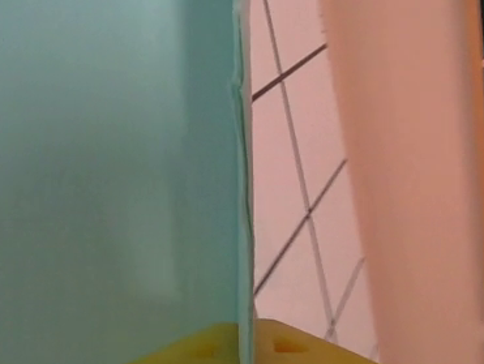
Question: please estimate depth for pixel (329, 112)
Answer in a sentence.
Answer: The range from the camera to pixel (329, 112) is 41.2 cm.

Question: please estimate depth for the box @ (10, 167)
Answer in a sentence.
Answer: The range from the camera to the box @ (10, 167) is 15.6 cm.

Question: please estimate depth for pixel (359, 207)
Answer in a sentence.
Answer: The range from the camera to pixel (359, 207) is 47.9 cm.

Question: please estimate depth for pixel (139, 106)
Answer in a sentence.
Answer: The range from the camera to pixel (139, 106) is 20.5 cm.

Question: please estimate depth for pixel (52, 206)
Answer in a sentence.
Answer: The range from the camera to pixel (52, 206) is 16.9 cm.

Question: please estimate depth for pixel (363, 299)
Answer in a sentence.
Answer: The range from the camera to pixel (363, 299) is 48.3 cm.

